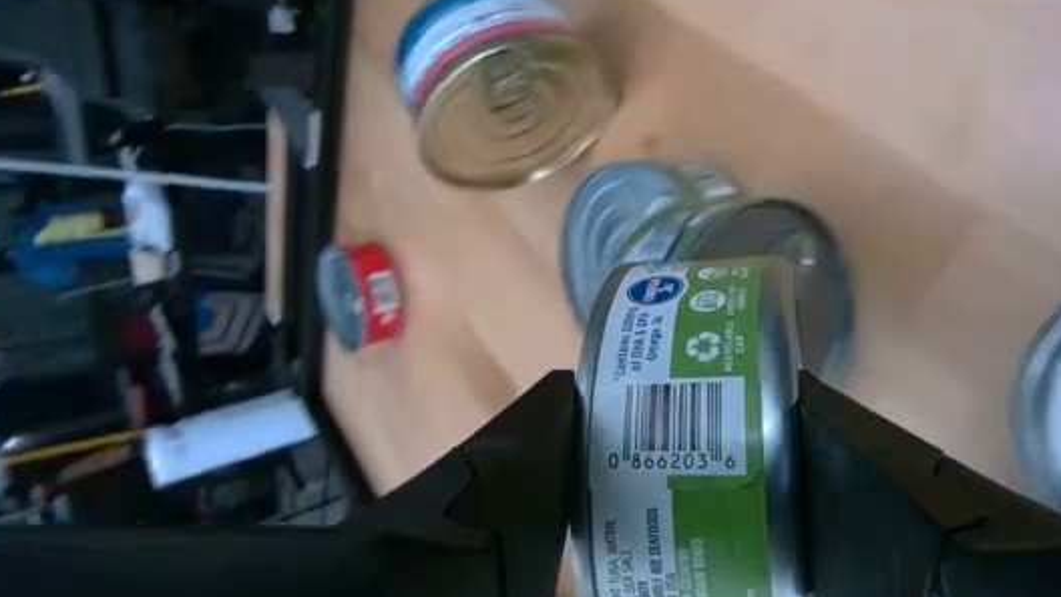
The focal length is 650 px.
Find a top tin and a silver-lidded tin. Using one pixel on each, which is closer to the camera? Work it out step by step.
Top tin: at (501, 77), depth ~ 25.3 cm
Silver-lidded tin: at (684, 527), depth ~ 9.1 cm
Depths: 9.1 < 25.3
Closer: silver-lidded tin
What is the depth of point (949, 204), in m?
0.190
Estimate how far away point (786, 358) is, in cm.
9.8
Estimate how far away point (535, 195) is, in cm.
34.8
